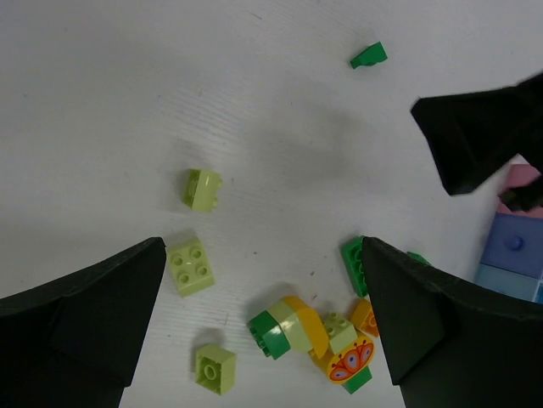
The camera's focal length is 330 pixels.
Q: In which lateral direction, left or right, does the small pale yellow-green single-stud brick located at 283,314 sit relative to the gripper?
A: right
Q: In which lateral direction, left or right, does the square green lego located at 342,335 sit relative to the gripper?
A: right
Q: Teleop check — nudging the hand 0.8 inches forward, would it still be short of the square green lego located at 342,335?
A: Yes
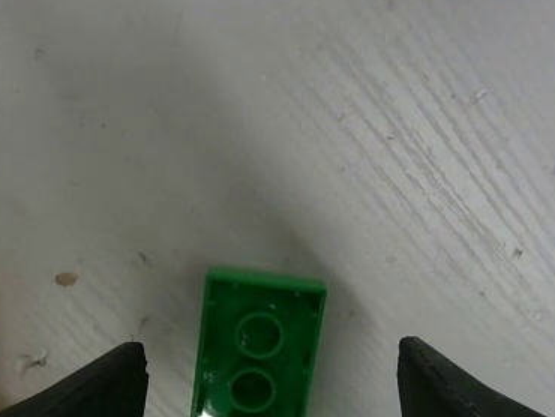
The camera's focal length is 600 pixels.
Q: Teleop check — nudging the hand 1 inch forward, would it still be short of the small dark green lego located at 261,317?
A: No
